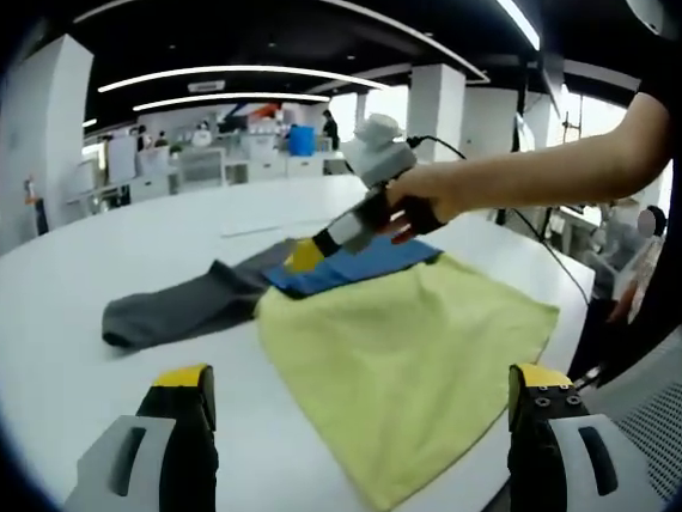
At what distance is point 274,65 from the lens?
162.74 inches

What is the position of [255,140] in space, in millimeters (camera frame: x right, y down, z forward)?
(-822, -1085, 2133)

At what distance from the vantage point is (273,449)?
0.144m

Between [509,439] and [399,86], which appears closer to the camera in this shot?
[509,439]

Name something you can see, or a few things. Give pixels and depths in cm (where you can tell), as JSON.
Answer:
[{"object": "garment", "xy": [400, 339], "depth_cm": 25.8}, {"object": "round white worktop", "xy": [111, 237]}]

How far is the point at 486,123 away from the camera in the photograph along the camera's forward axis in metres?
3.957

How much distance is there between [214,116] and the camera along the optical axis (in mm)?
5289

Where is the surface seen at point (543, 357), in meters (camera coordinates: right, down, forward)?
(0.240, 0.121, 0.214)

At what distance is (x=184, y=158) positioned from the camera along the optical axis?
1785mm

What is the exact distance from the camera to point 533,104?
309.8cm

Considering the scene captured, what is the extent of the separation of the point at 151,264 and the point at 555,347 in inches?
25.61

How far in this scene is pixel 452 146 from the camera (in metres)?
4.064

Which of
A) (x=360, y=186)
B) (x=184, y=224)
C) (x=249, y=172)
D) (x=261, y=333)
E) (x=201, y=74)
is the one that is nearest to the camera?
(x=261, y=333)

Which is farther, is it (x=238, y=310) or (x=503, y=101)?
(x=503, y=101)

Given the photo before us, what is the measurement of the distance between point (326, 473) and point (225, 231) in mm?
503

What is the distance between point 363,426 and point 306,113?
7.302 meters

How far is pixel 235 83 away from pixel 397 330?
691.1 cm

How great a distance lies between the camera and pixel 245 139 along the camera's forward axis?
2174 mm
